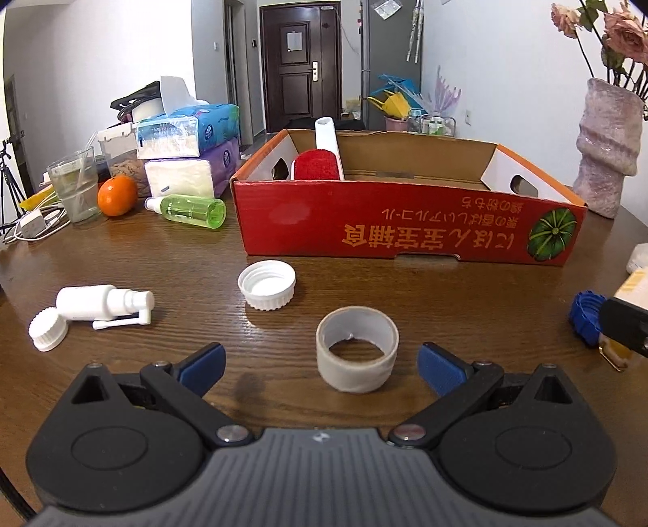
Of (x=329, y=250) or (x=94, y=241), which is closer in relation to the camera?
(x=329, y=250)

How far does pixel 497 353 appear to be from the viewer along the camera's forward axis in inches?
6.64

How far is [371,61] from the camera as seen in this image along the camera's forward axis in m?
2.293

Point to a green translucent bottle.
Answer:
[190, 211]

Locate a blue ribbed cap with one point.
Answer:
(585, 320)

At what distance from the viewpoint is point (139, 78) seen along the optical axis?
1941mm

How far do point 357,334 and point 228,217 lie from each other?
0.221 metres

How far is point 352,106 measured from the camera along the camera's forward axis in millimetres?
3893

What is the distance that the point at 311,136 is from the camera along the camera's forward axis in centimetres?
40.2

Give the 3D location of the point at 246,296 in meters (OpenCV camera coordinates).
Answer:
(-0.053, 0.019, 0.207)

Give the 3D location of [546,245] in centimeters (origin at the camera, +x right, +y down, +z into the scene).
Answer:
(21.3, -2.3, 22.9)

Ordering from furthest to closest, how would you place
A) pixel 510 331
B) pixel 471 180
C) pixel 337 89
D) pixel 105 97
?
1. pixel 337 89
2. pixel 105 97
3. pixel 471 180
4. pixel 510 331

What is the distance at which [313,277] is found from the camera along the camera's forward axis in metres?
0.238

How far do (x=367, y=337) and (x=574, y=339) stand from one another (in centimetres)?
16.6

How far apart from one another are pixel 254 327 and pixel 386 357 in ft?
0.306

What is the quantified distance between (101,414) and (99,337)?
175 mm

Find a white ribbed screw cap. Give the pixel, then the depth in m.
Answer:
[267, 285], 0.213 m

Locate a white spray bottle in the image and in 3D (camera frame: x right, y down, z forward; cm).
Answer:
(105, 301), at (-16.2, 2.3, 18.3)

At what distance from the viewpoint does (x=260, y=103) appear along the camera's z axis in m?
3.930

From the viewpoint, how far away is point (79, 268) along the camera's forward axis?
0.845ft

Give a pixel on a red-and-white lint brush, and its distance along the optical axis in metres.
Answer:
(321,156), 0.314 metres

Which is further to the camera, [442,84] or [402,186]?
[442,84]
